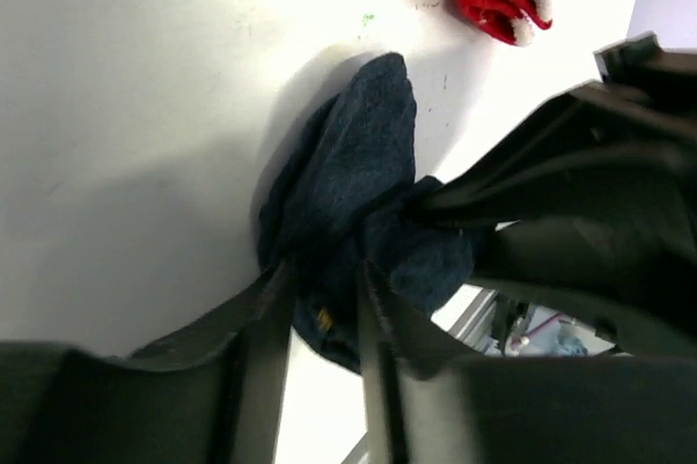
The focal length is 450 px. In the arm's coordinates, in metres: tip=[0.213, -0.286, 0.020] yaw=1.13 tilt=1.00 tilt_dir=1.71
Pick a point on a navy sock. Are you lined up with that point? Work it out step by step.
Navy sock: pixel (354, 188)
Spot straight below the gripper: (321, 266)
Offset right in the image ≈ 0.021 m
Offset up in the image ≈ 0.021 m
Image right, in the arm's axes = (cos(yaw), sin(yaw)) = (cos(1.13), sin(1.13)) = (0.427, 0.904)
Image up, in the arm's axes = (-sin(yaw), cos(yaw)) = (-0.904, 0.427)
Move = offset right × image right + offset up × image up = 0.021 × (0.427, 0.904) + 0.021 × (-0.904, 0.427) = (-0.010, 0.028) m
Target = tip + move = (0.213, -0.286) + (-0.010, 0.028) = (0.203, -0.258) m
Length of the move = √((-0.010)² + 0.028²) = 0.030 m
Lined up (within 0.02 m)? 0.030 ≥ 0.02, so no
